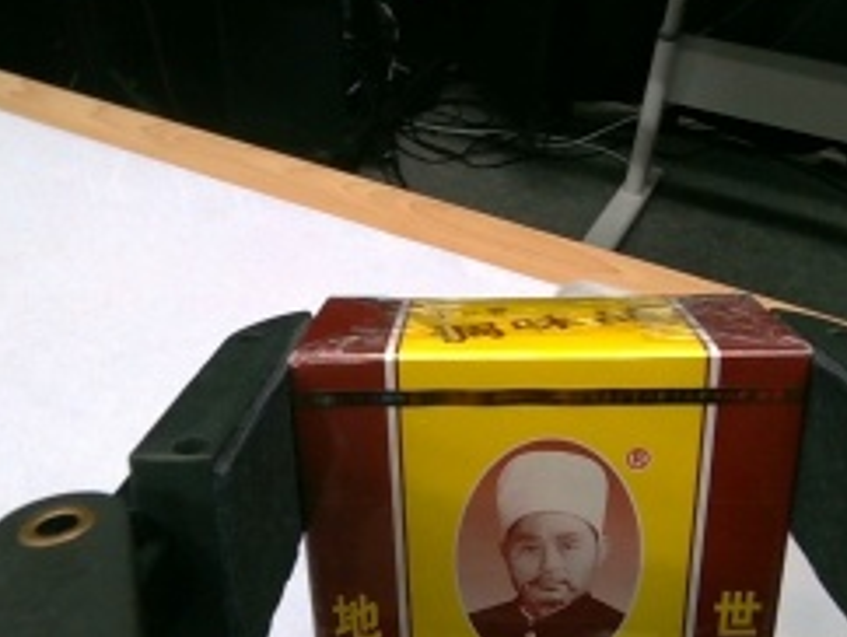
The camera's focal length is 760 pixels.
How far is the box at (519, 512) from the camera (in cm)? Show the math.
Actual size ≈ 5.5 cm
Edge pixels: (306, 512), (789, 512)
Size in pixels = 789 - 306 = 483 px
Distance from the camera = focal length * actual size / size in pixels = 760 * 5.5 / 483 = 8.7 cm
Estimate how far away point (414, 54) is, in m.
1.92
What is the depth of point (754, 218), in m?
1.74
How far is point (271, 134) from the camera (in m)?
1.54
